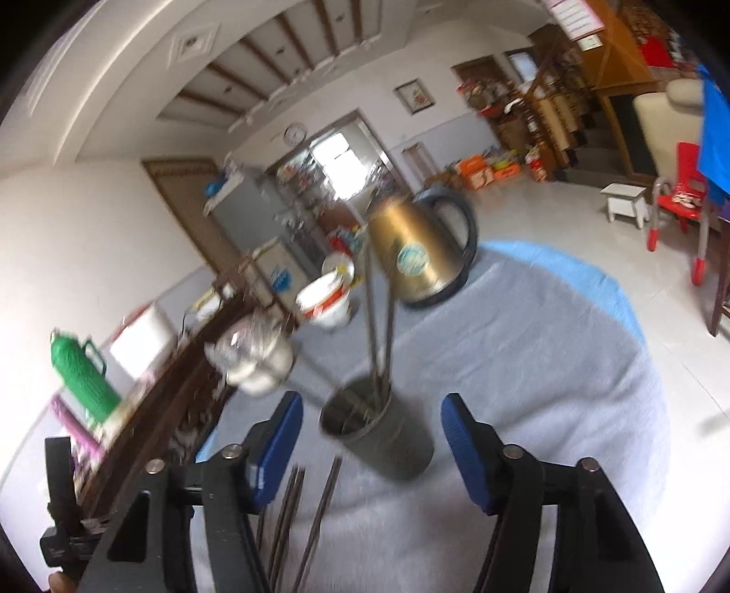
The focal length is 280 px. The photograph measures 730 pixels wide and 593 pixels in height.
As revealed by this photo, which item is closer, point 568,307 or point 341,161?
point 568,307

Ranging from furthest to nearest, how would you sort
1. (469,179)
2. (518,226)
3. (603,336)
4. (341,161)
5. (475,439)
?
(341,161) > (469,179) > (518,226) > (603,336) > (475,439)

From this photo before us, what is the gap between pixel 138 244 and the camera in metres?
1.615

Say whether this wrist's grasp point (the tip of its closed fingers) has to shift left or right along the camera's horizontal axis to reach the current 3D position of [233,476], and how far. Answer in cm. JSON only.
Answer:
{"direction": "left", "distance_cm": 4.0}

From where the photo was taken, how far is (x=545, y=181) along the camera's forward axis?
7.948 ft

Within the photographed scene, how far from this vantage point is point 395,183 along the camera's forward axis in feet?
14.101

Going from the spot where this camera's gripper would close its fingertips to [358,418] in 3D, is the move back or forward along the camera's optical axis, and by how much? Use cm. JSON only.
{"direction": "forward", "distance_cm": 14.1}

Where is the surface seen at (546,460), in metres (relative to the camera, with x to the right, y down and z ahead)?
(0.156, 0.122, 0.189)

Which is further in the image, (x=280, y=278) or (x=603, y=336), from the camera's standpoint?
(x=280, y=278)

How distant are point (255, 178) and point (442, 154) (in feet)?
9.765

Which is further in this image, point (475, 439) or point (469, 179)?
point (469, 179)

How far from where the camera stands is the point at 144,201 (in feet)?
5.834

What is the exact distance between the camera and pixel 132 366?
596mm

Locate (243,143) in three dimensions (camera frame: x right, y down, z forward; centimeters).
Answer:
(-216.3, -304.5, 373.3)

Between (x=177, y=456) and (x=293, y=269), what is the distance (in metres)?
2.283

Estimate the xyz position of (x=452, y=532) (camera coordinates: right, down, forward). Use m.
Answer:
(0.072, 0.185, 0.187)

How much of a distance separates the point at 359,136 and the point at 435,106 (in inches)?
54.45

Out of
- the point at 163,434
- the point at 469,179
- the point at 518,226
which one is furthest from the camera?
the point at 469,179

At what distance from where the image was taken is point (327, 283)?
2.110 ft

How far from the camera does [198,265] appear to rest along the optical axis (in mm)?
2252

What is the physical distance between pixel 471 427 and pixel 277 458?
0.066 metres

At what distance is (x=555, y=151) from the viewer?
2.055 meters

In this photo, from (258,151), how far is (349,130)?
1.575 meters

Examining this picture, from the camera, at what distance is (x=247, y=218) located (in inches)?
106.91

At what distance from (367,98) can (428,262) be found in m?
4.614

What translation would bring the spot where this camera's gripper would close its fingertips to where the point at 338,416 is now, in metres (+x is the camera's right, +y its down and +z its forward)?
(-0.032, 0.055, 0.133)

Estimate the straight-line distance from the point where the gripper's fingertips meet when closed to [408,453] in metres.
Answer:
0.142
